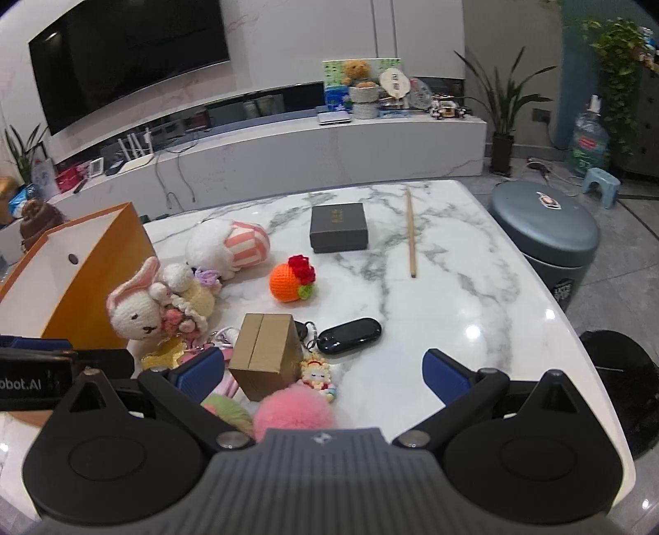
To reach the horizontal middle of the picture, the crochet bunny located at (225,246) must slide right.
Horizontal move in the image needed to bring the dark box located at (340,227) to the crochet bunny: left.
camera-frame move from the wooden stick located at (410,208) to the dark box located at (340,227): 4.6 in to the left, 1.8 in down and 3.0 in back
